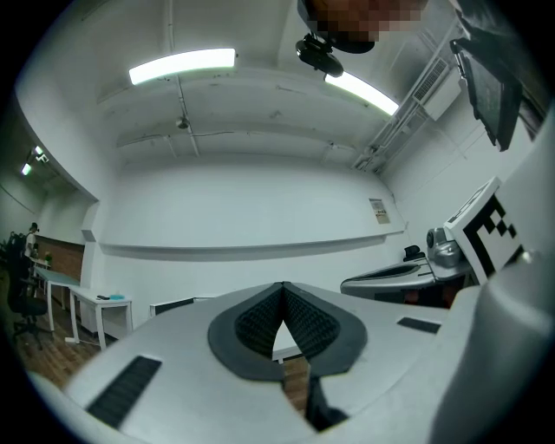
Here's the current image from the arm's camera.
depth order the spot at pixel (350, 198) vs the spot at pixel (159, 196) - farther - The spot at pixel (350, 198)
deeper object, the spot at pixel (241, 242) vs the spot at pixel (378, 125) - The spot at pixel (378, 125)
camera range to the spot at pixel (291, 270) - 4.9ft
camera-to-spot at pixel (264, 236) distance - 4.8ft
